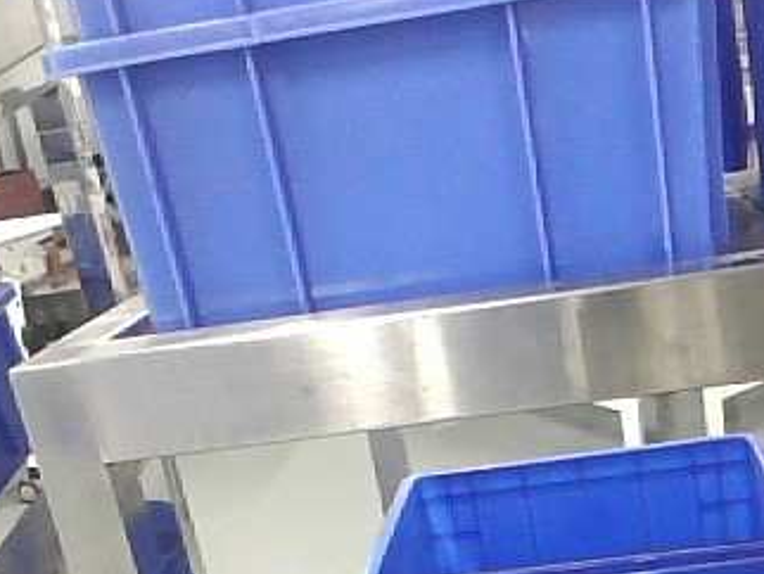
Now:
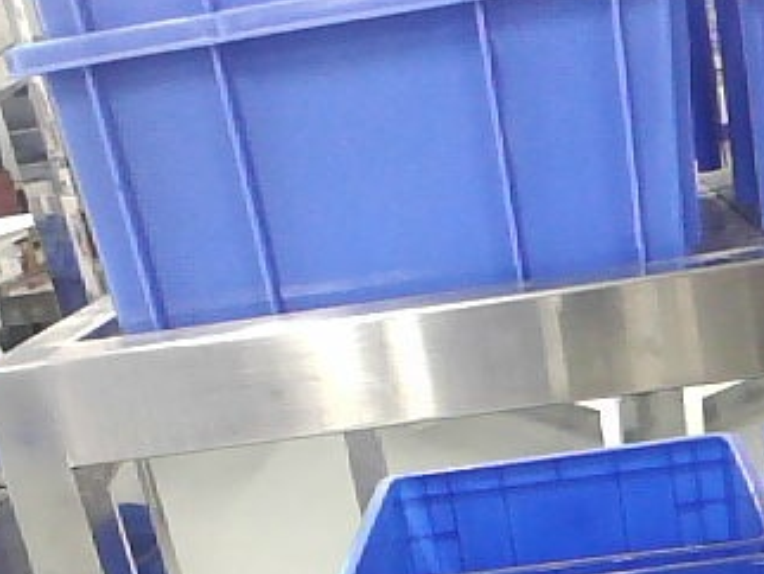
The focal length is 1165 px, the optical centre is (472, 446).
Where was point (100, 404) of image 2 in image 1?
[133, 402]
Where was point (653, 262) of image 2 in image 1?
[681, 262]
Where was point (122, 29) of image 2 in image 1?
[157, 31]
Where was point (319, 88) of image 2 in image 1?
[350, 90]
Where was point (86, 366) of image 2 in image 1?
[120, 364]
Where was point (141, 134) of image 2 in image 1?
[174, 135]
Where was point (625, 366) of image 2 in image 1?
[646, 366]
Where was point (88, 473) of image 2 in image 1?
[122, 469]
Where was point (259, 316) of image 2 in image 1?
[290, 315]
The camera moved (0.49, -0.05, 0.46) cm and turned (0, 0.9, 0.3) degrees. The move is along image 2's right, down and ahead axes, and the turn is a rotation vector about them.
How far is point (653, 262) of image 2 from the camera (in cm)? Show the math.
In image 1: (681, 262)
Lens distortion: small
Corrected for the turn = (681, 262) rotated by (0, -0.9, -0.3) degrees = (661, 261)
Parallax in x = 661 - 653 = 8 px, too small to triangulate
Depth by eye: about 61.1 cm
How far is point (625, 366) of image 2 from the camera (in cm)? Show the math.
In image 1: (646, 366)
Lens distortion: small
Corrected for the turn = (646, 366) rotated by (0, -0.9, -0.3) degrees = (627, 365)
Parallax in x = 627 - 625 = 2 px, too small to triangulate
Depth by eye: about 58.6 cm
